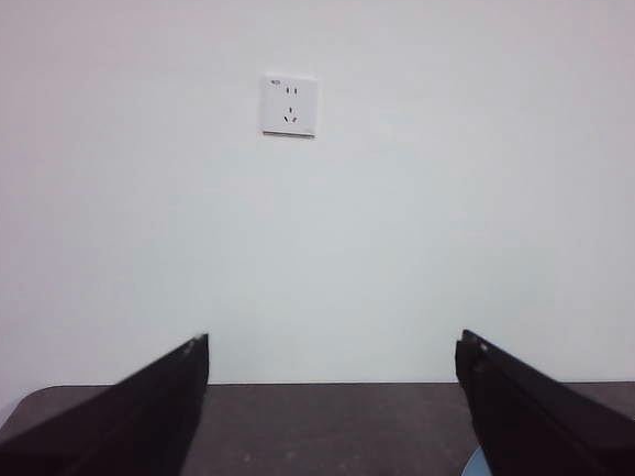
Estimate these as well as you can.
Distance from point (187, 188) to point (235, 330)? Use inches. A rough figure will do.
approx 10 in
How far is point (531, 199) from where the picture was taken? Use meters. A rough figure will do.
I'd say 0.92 m.
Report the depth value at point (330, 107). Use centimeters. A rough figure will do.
83 cm.
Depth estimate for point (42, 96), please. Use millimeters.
I'd say 765 mm.
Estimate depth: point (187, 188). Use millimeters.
It's about 826 mm away.
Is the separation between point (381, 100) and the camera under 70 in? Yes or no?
yes
